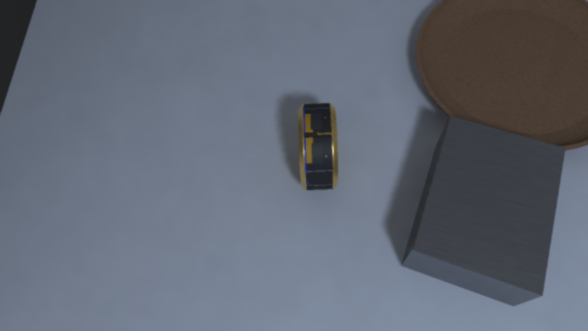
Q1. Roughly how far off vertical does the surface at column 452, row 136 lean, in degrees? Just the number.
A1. 90

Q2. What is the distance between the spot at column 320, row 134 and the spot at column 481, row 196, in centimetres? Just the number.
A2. 15.1

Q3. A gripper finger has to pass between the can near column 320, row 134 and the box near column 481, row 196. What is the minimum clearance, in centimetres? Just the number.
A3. 8.0

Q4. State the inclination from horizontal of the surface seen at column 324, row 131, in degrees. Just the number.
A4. 9

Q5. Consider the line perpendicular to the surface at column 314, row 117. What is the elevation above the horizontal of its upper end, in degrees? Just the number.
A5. 78

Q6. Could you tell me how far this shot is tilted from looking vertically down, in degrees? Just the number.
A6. 26

